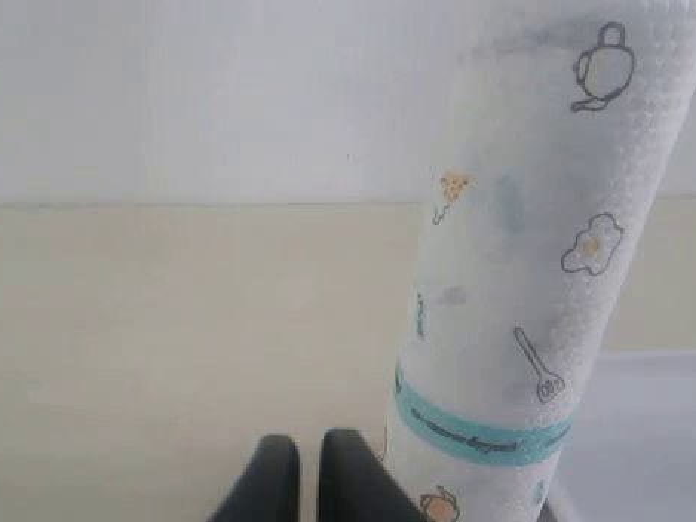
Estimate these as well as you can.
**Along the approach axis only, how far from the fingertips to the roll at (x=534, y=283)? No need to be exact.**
15 cm.

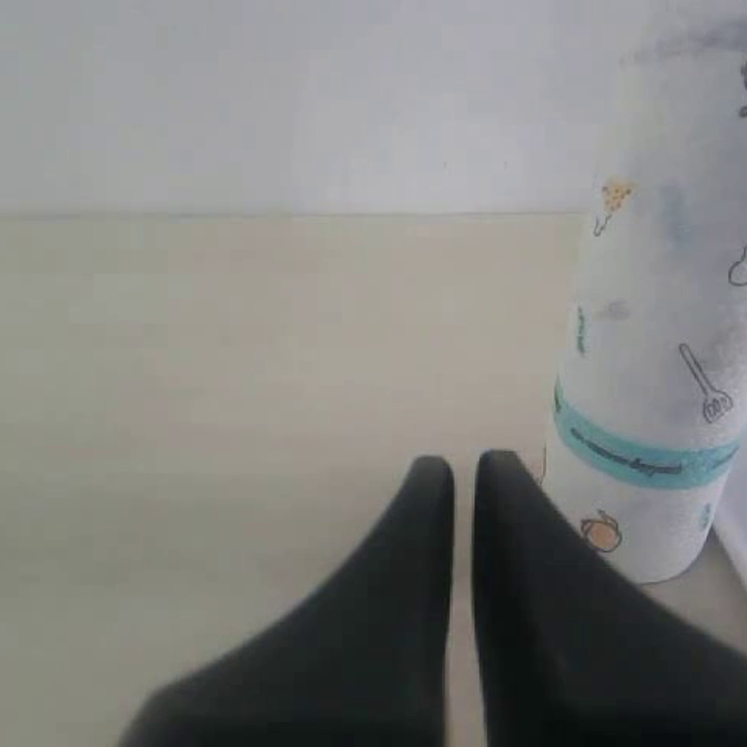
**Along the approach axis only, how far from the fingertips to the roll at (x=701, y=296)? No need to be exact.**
15 cm.

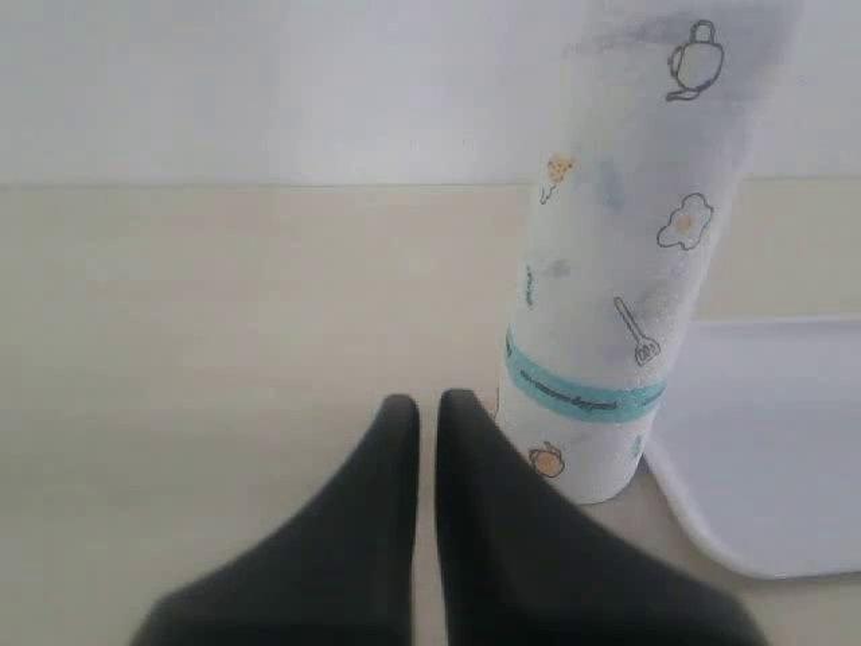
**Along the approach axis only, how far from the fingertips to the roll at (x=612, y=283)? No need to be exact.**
15 cm.

